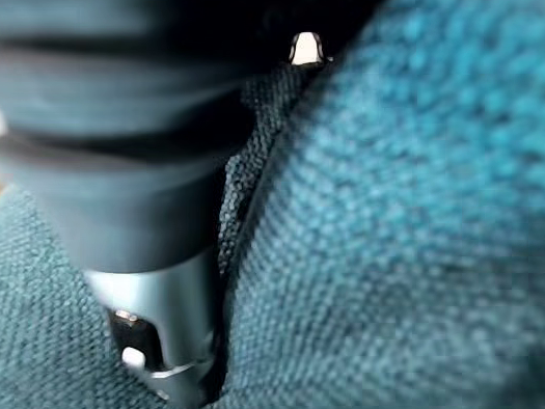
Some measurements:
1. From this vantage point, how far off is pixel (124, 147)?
2.4 inches
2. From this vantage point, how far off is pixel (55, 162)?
2.4 inches
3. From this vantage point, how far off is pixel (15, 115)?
2.3 inches
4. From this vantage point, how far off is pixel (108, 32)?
1.9 inches
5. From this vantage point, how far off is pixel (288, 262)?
2.8 inches
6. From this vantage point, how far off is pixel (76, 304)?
3.2 inches
